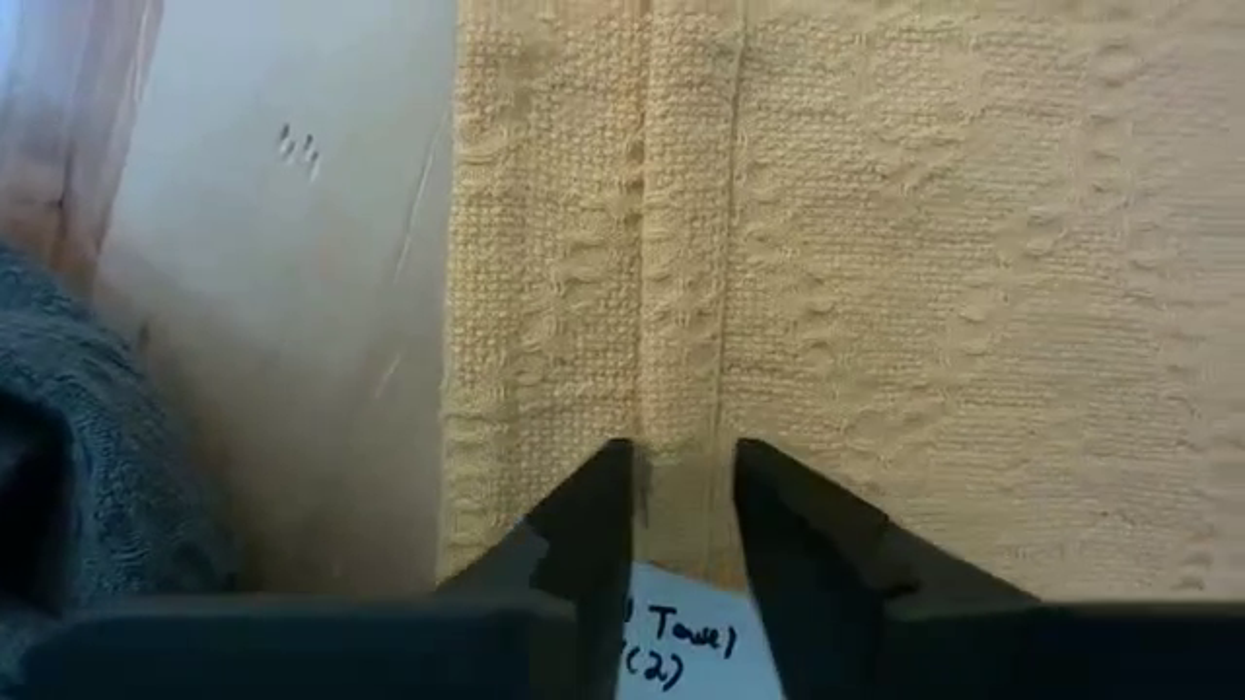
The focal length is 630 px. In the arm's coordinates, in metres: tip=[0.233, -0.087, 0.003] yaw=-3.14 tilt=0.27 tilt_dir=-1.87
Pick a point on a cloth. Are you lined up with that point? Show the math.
Cloth: at (845, 224)
Where the gripper would land: (686, 465)
Gap right in the image ~ 0.026 m
Gap up in the image ~ 0.041 m
Image right, in the arm's axes = (cos(yaw), sin(yaw)) = (cos(-3.14), sin(-3.14)) = (-1.000, -0.002)
Image up, in the arm's axes = (-sin(yaw), cos(yaw)) = (0.002, -1.000)
Move = gap right * image right + gap up * image up = 0.026 * (-1.000, -0.002) + 0.041 * (0.002, -1.000) = (-0.026, -0.041) m
Goal = tip + move = (0.233, -0.087) + (-0.026, -0.041) = (0.207, -0.128) m
Length of the move = sqrt((-0.026)**2 + (-0.041)**2) = 0.049 m
Lined up (within 0.02 m)? 0.049 >= 0.02, so no
